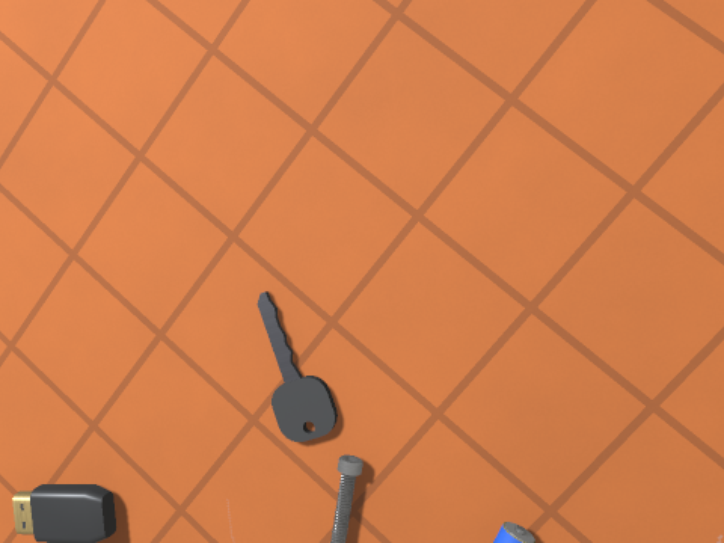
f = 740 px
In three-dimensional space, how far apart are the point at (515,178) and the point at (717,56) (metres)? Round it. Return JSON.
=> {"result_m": 0.06}
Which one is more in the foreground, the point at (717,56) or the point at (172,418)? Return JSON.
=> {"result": "point at (717,56)"}
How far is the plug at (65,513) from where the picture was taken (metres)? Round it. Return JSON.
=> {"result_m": 0.25}
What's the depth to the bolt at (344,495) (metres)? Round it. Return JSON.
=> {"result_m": 0.23}
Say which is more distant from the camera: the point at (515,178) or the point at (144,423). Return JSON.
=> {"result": "point at (144,423)"}
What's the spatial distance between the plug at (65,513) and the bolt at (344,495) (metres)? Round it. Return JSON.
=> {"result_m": 0.10}
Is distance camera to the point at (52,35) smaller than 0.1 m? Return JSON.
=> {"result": false}
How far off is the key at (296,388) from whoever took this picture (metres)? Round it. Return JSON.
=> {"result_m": 0.24}
